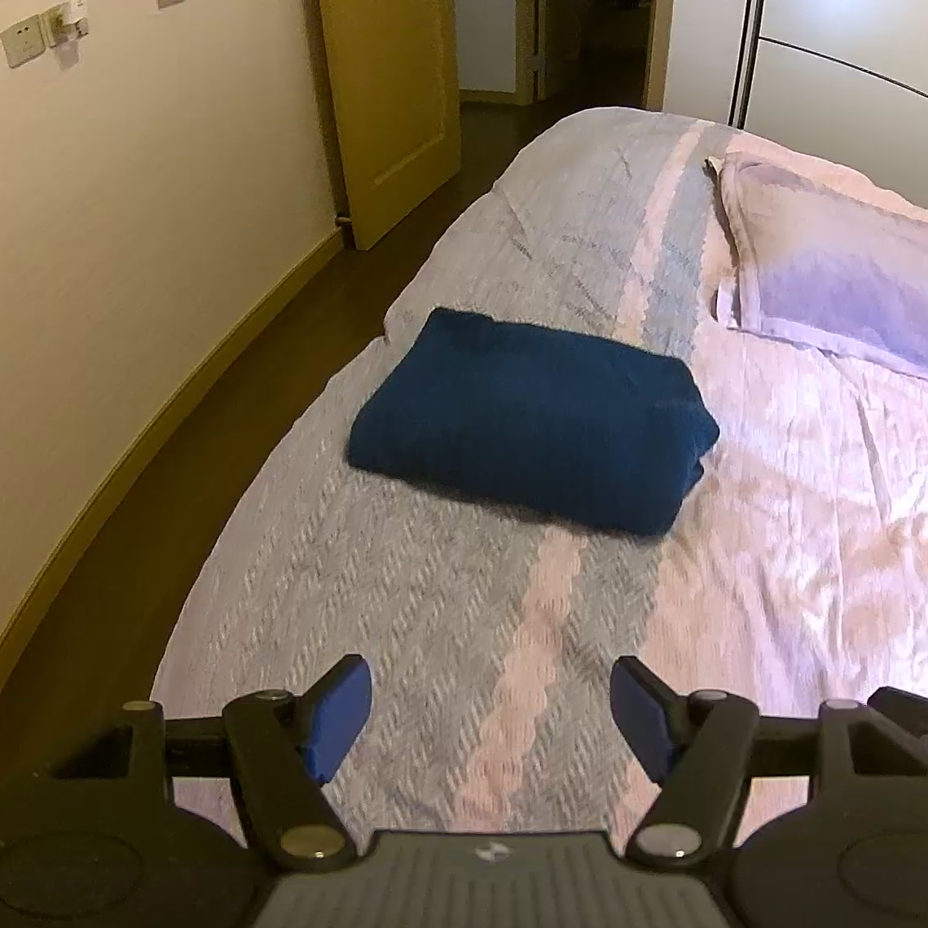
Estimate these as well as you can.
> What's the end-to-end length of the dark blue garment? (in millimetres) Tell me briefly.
Along its longest axis, the dark blue garment measures 290 millimeters.
